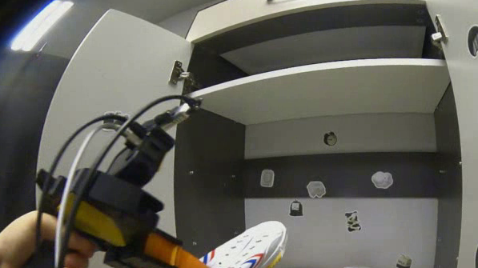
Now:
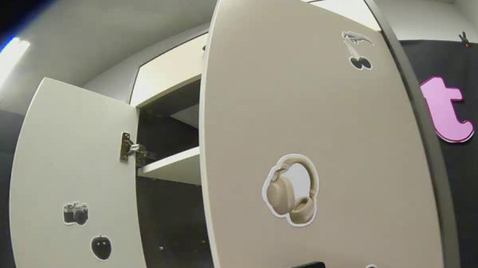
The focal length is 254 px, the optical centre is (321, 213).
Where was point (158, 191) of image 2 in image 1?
[196, 119]
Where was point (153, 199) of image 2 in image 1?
[191, 125]
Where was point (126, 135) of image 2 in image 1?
[178, 63]
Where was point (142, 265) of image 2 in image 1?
[170, 185]
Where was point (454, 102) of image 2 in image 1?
out of view
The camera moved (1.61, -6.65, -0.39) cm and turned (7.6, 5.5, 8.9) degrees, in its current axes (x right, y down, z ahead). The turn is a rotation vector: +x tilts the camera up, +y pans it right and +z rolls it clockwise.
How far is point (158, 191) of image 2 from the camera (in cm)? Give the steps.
In image 1: (196, 119)
Lens distortion: too large to triangulate
Depth ≈ 46.4 cm
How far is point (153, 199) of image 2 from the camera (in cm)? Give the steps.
In image 1: (191, 125)
Lens distortion: too large to triangulate
Depth ≈ 44.6 cm
